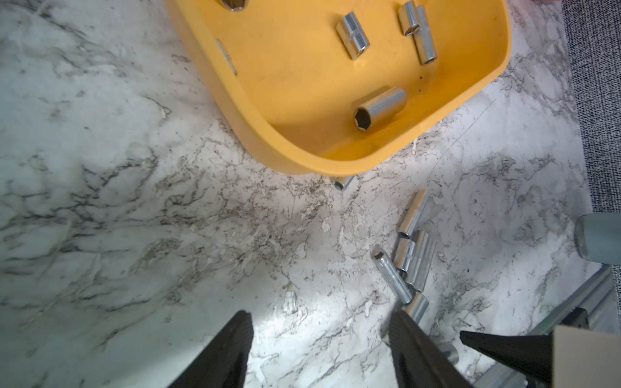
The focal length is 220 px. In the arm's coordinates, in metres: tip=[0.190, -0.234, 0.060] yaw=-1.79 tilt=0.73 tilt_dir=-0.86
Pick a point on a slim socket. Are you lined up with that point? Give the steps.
Slim socket: pixel (385, 264)
Going straight down, the gripper lands at: (279, 288)
Offset right in the picture ≈ 0.082 m
Offset up in the picture ≈ 0.008 m
Picture right, in the arm's axes = (cos(yaw), sin(yaw)) = (cos(-1.79), sin(-1.79)) = (-0.217, -0.976)
Picture up, in the arm's axes = (-sin(yaw), cos(yaw)) = (0.976, -0.217)
Move = offset right * picture right + offset up * picture up = 0.082 * (-0.217, -0.976) + 0.008 * (0.976, -0.217) = (-0.010, -0.082) m
Target = tip + move = (0.190, -0.234) + (-0.010, -0.082) = (0.180, -0.316) m
Length of the move = sqrt((-0.010)^2 + (-0.082)^2) = 0.083 m
Lined up (within 0.02 m)? 0.083 >= 0.02, so no
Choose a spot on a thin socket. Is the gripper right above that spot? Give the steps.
Thin socket: pixel (382, 107)
Going straight down, the gripper lands at: (279, 288)
Offset right in the picture ≈ 0.073 m
Offset up in the picture ≈ 0.120 m
Picture right, in the arm's axes = (cos(yaw), sin(yaw)) = (cos(-1.79), sin(-1.79)) = (-0.217, -0.976)
Picture up, in the arm's axes = (-sin(yaw), cos(yaw)) = (0.976, -0.217)
Move = offset right * picture right + offset up * picture up = 0.073 * (-0.217, -0.976) + 0.120 * (0.976, -0.217) = (0.101, -0.097) m
Target = tip + move = (0.190, -0.234) + (0.101, -0.097) = (0.291, -0.331) m
Length of the move = sqrt(0.101^2 + (-0.097)^2) = 0.140 m
Lined up (within 0.02 m)? 0.140 >= 0.02, so no
